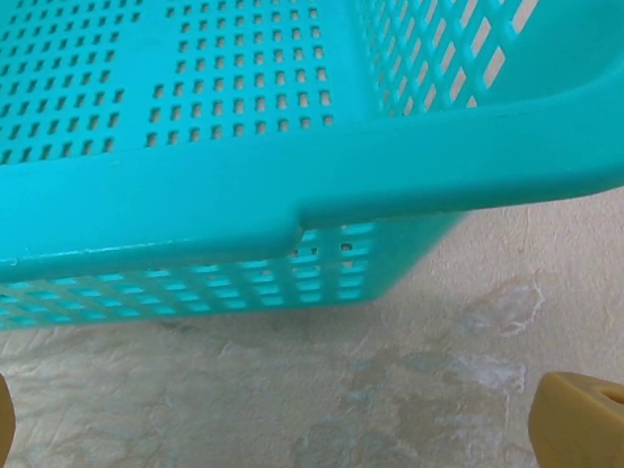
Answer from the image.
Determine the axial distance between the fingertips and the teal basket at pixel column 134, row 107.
The forward offset of the teal basket from the gripper's fingertips along the tool axis is 15 centimeters.
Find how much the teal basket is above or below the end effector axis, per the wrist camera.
Relative to where the jaws point in the wrist view, the teal basket is 1 centimeter up.
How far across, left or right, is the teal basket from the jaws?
With respect to the gripper tips, the lateral displacement of the teal basket is 6 centimeters left.
